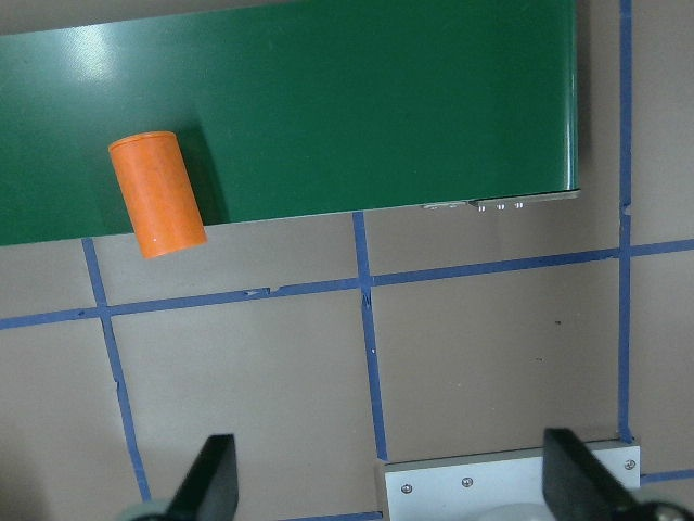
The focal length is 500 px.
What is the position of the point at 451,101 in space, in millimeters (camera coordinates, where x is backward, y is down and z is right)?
(-362, -114, 73)

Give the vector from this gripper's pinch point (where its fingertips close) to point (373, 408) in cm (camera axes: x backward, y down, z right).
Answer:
(-33.2, 8.7, 1.2)

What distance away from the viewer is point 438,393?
1.601 ft

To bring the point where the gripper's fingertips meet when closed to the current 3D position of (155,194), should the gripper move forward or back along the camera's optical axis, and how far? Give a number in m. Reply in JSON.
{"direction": "forward", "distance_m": 0.190}

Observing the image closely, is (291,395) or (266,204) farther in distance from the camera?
(291,395)

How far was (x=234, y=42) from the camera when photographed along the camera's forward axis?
1.166 ft

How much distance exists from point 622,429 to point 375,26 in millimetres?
439

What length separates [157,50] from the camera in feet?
1.174

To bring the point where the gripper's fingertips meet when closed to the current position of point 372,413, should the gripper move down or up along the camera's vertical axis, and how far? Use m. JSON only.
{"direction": "down", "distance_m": 0.091}

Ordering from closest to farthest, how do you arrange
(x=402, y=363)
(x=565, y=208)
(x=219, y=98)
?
(x=219, y=98), (x=565, y=208), (x=402, y=363)

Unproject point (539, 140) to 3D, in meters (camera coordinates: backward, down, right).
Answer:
(-0.367, -0.087, 0.138)

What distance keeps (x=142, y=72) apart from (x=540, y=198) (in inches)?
11.93

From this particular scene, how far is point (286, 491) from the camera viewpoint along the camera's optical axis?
0.513 metres

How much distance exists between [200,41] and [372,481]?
428 millimetres

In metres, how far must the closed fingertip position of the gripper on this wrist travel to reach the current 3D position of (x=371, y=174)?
0.244

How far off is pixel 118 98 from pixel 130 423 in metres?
0.312

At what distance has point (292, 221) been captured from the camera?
0.451m

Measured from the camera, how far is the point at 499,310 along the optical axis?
0.469 meters

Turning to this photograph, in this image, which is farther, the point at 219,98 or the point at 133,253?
the point at 133,253

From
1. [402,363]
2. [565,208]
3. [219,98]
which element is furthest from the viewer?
[402,363]

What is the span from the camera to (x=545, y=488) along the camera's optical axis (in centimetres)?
14.4

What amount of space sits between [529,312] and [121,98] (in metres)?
0.386

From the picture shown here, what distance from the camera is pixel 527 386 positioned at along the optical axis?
19.13 inches

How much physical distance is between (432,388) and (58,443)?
37.6cm

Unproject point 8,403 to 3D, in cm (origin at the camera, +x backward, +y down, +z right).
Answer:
(-49.2, 14.0, -33.5)

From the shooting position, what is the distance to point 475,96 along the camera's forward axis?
361 millimetres
